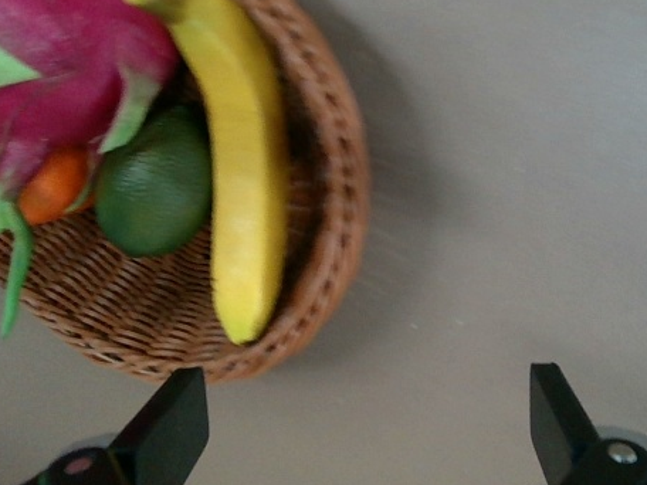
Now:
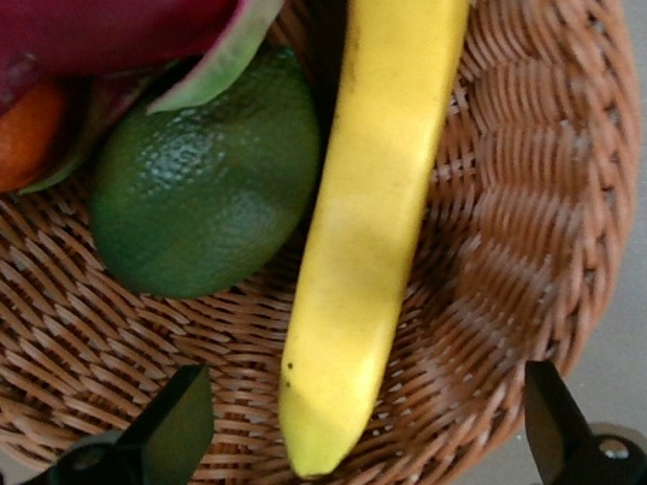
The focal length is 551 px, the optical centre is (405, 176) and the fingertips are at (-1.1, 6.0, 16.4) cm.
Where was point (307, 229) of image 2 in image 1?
[211, 202]
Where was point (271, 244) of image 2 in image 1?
[192, 214]
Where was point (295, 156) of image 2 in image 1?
[188, 161]
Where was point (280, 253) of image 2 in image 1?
[204, 221]
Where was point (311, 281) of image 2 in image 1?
[217, 231]
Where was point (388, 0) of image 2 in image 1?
[204, 69]
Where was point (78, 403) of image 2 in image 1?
[122, 331]
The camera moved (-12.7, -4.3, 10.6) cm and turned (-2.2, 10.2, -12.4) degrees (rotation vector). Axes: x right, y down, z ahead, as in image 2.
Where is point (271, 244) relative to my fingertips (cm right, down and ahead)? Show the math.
In image 1: (192, 214)
Lens distortion: small
Without the rotation = (192, 214) rotated by (2.2, -10.2, 12.4) degrees = (69, 133)
Parallax in x = 69 - 271 = -202 px
Pixels from centre = 69 - 405 = -336 px
Depth = (focal length * move right - pixels from centre * move ahead) / parallax = (551 * (-12.7) - (-336) * 10.6) / (-202) = (-6997.7 - (-3561.6)) / (-202) = -3436.1 / (-202) = 17.0 cm
Right of the camera = (x - centre x) * depth / focal length = (271 - 405) * 17.0 / 551 = -4.1 cm
Down from the camera = (y - centre y) * depth / focal length = (244 - 176) * 17.0 / 551 = 2.1 cm
Offset = (right, down, depth) - fingertips = (-4.1, 2.1, 17.0) - (-1.1, 6.0, 16.4) = (-3.0, -3.9, 0.6) cm
Is that point where the fingertips would close? no
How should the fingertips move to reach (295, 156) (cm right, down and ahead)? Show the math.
In image 1: (188, 161)
Lens distortion: small
Without the rotation = (188, 161) rotated by (2.2, -10.2, 12.4) degrees = (76, 76)
Parallax in x = 76 - 295 = -219 px
Pixels from centre = 76 - 405 = -329 px
Depth = (focal length * move right - pixels from centre * move ahead) / parallax = (551 * (-12.7) - (-329) * 10.6) / (-219) = (-6997.7 - (-3487.4)) / (-219) = -3510.3 / (-219) = 16.0 cm
Right of the camera = (x - centre x) * depth / focal length = (295 - 405) * 16.0 / 551 = -3.2 cm
Down from the camera = (y - centre y) * depth / focal length = (156 - 176) * 16.0 / 551 = -0.6 cm
Offset = (right, down, depth) - fingertips = (-3.2, -0.6, 16.0) - (-1.1, 6.0, 16.4) = (-2.1, -6.6, -0.4) cm
Is that point where the fingertips would close? no
